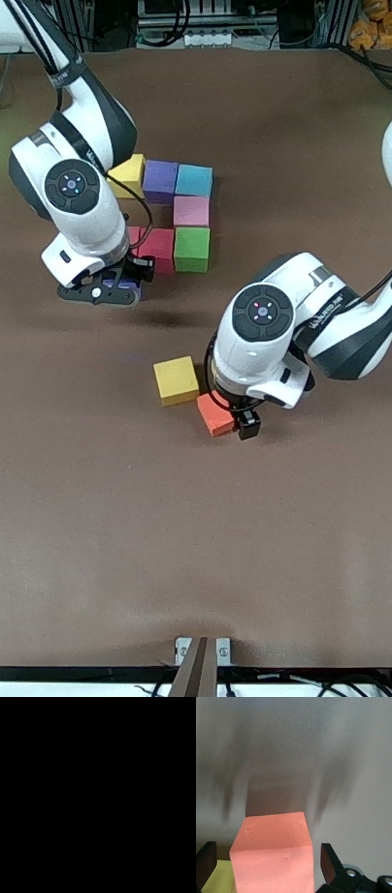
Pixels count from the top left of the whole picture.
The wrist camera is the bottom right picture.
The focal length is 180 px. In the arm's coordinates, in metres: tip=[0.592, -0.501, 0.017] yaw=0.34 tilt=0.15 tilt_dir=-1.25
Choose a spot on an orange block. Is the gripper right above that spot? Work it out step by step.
Orange block: pixel (272, 852)
Going straight down, the gripper lands at: (269, 852)
Error right in the picture ~ 0.006 m
Error up in the picture ~ 0.028 m
Picture right, in the arm's axes = (cos(yaw), sin(yaw)) = (cos(0.34), sin(0.34)) = (0.943, 0.333)
Picture up, in the arm's axes = (-sin(yaw), cos(yaw)) = (-0.333, 0.943)
Move = error right * picture right + error up * picture up = 0.006 * (0.943, 0.333) + 0.028 * (-0.333, 0.943) = (-0.004, 0.028) m
Target = tip + move = (0.592, -0.501) + (-0.004, 0.028) = (0.588, -0.473) m
Distance to move = sqrt((-0.004)**2 + 0.028**2) = 0.028 m
Lined up (within 0.02 m)? 0.028 >= 0.02, so no
